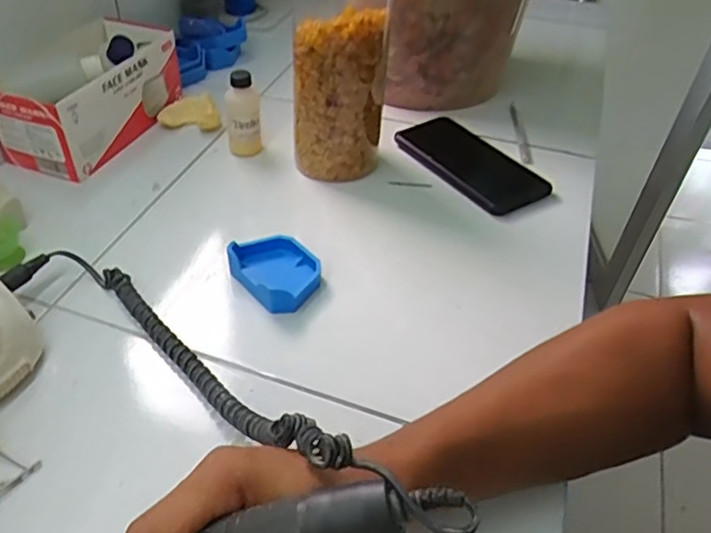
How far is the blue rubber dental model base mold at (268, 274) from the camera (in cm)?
49.5
